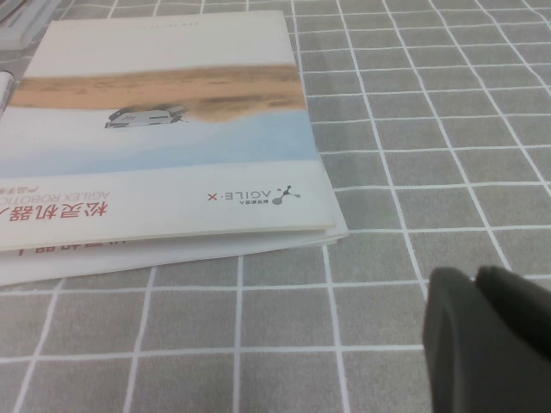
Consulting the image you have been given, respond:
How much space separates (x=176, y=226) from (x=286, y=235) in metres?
0.062

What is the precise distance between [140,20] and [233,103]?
192 mm

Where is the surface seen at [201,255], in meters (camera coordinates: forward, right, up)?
(0.292, -0.038, -0.024)

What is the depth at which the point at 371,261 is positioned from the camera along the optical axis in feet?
0.944

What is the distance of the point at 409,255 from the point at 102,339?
0.549 ft

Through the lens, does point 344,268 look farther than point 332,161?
No

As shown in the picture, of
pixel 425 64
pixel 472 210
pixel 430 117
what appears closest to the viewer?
pixel 472 210

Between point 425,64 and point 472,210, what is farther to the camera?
point 425,64

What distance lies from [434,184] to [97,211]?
0.209 m

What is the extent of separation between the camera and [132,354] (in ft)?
0.816

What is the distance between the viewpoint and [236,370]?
0.241m

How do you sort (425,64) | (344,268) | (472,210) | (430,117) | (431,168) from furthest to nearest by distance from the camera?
(425,64) → (430,117) → (431,168) → (472,210) → (344,268)

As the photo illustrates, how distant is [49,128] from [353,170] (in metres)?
0.216

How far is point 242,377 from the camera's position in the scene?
9.37 inches

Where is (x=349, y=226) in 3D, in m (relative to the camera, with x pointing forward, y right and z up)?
(0.310, 0.048, -0.009)

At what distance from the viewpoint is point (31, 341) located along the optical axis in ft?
0.833

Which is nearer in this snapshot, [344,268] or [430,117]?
[344,268]

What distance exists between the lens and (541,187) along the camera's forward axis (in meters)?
0.331

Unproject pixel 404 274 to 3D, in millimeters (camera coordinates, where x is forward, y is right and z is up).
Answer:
(281, 73, -34)

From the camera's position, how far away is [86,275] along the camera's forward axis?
0.286 metres

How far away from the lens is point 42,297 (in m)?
0.274

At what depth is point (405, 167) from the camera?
13.84 inches

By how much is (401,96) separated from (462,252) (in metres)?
0.178
